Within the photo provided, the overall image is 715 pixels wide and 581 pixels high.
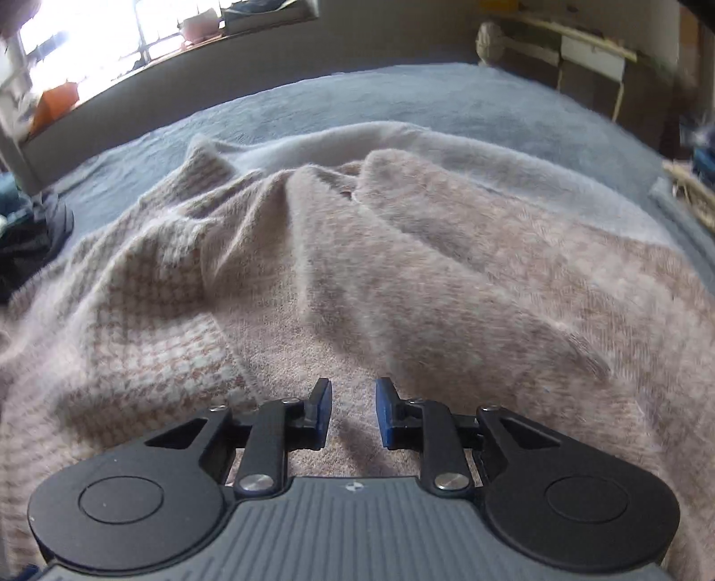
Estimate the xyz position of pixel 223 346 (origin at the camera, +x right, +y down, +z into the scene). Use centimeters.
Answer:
(-8.1, 2.5, 19.5)

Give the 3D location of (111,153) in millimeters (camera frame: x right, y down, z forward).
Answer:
(-554, -347, 548)

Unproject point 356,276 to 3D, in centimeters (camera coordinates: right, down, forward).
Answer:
(0.1, -1.5, 17.5)

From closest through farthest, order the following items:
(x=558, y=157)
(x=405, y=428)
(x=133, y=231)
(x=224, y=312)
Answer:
(x=405, y=428)
(x=224, y=312)
(x=133, y=231)
(x=558, y=157)

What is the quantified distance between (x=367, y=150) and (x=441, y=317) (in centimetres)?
23.5

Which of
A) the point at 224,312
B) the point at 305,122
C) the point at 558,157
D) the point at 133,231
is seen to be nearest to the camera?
the point at 224,312

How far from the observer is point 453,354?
13.6 cm

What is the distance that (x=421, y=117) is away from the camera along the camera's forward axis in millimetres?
415

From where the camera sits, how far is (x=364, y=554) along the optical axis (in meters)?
0.042

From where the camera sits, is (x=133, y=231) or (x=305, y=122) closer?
(x=133, y=231)

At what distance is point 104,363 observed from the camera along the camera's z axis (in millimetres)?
172

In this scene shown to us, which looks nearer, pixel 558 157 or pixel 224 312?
pixel 224 312

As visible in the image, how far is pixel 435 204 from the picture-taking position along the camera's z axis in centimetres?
21.5

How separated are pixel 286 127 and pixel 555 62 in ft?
3.699

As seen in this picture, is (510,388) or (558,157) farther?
(558,157)

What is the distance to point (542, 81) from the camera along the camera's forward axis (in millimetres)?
944

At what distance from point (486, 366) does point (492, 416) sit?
0.047 metres

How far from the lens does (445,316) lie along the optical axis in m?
0.138

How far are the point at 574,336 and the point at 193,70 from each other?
4.648ft

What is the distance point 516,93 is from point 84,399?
2.534 ft

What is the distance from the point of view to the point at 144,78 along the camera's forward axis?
86.5 cm

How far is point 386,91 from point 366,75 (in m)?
0.155

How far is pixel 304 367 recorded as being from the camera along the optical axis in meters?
0.193
